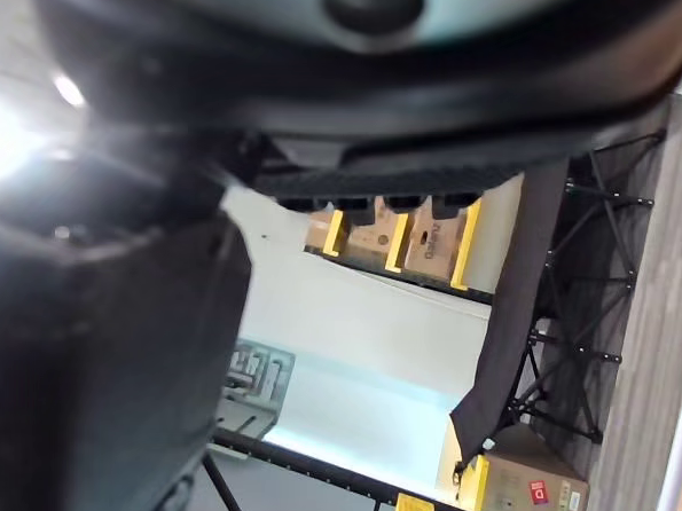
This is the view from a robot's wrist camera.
Q: Please tell me the depth of the spot at (510, 300) as seen from the camera. In cm, please.
A: Maybe 142.1cm.
Q: Please tell me the depth of the spot at (618, 472) as seen from the camera. In cm, please.
A: Maybe 104.7cm.
Q: Please tell me the depth of the spot at (53, 189) as seen from the camera. In cm, please.
A: Maybe 4.2cm.
Q: Please tell me the depth of the spot at (633, 458) as seen from the camera. In cm, please.
A: Maybe 101.0cm.
